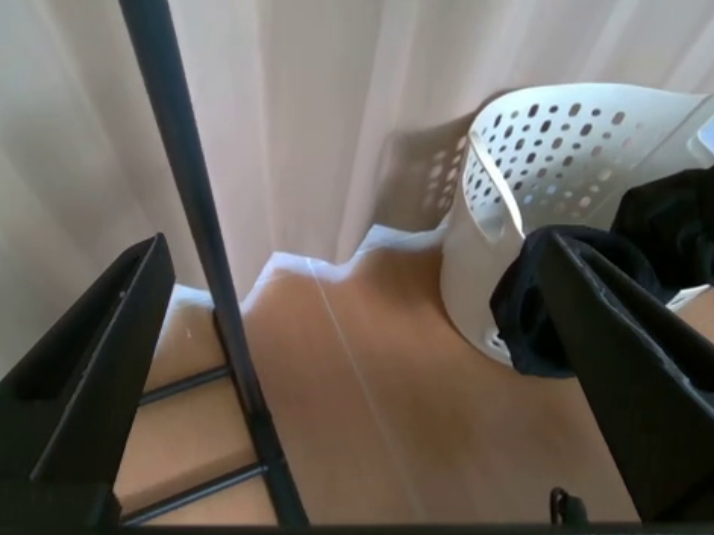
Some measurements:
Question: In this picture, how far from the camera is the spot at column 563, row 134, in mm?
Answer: 868 mm or so.

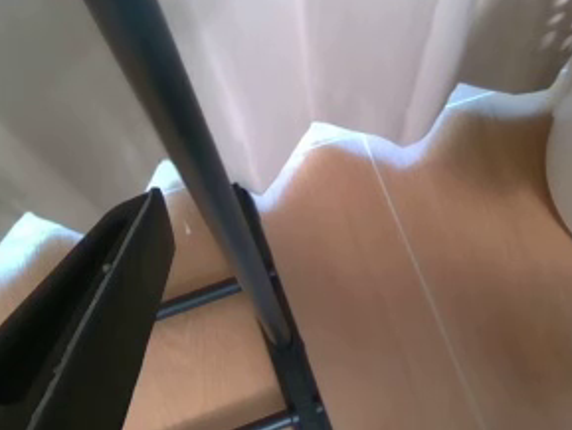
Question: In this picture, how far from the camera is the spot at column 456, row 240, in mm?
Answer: 797 mm or so.

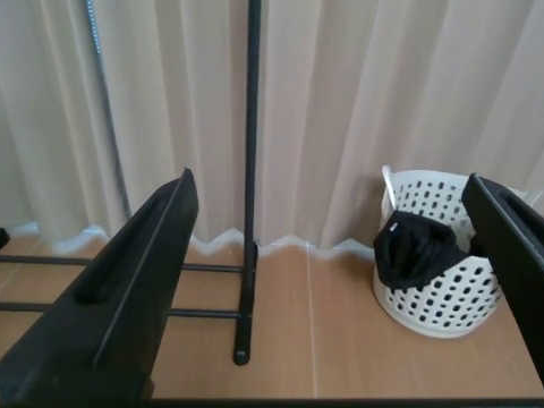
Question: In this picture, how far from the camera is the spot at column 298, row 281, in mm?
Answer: 1120 mm or so.

